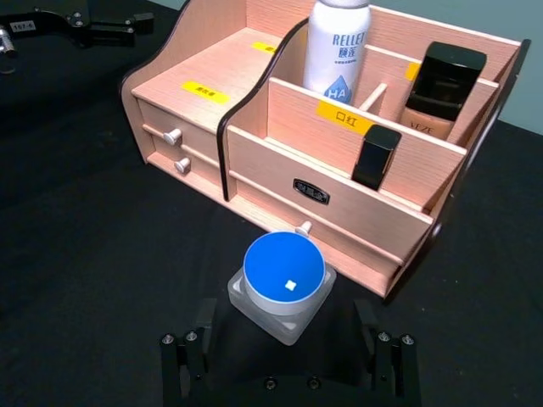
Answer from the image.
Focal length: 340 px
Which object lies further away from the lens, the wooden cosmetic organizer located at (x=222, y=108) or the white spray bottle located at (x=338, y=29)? wooden cosmetic organizer
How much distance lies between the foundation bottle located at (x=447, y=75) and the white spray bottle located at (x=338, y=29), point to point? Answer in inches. 3.1
